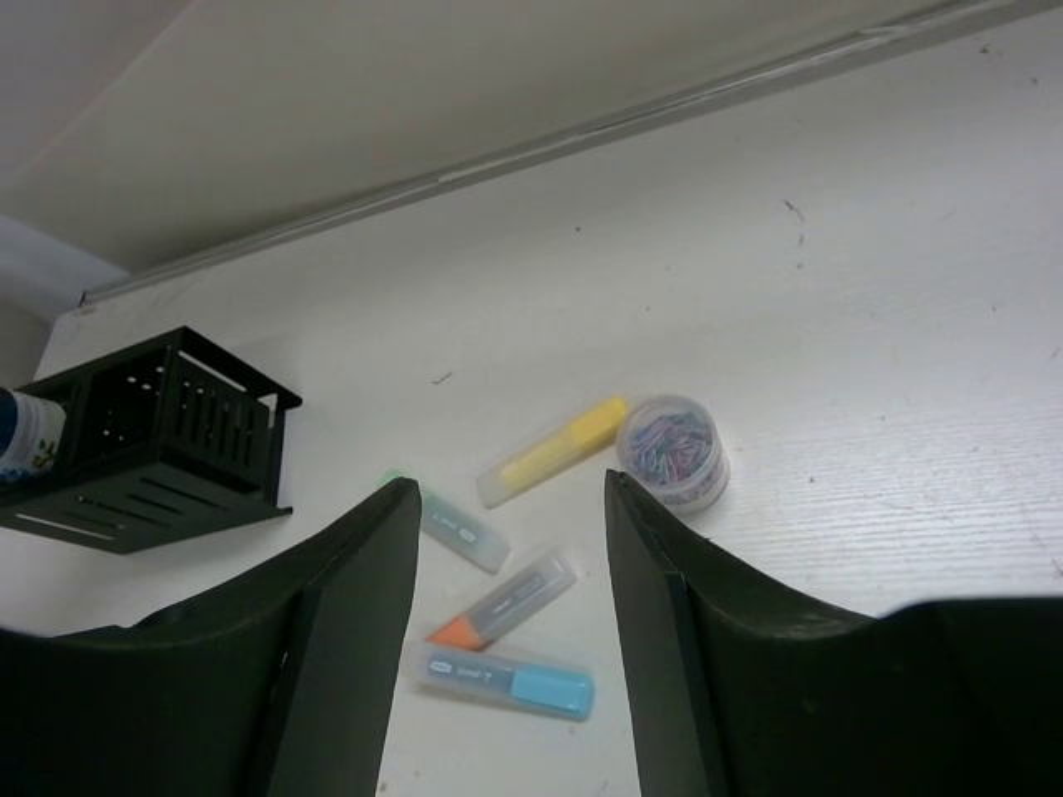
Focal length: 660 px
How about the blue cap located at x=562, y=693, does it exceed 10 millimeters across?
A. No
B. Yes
B
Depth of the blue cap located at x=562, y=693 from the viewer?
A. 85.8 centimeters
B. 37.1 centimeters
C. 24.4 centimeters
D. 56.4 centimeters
B
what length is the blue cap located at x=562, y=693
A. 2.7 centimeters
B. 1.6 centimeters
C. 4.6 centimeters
C
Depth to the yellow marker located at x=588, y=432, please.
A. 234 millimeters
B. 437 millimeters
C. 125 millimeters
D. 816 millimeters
B
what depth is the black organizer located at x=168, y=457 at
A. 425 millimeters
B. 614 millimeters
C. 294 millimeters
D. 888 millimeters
A
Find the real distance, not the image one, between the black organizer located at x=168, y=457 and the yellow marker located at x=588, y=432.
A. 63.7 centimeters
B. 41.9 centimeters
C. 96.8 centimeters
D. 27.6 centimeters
D
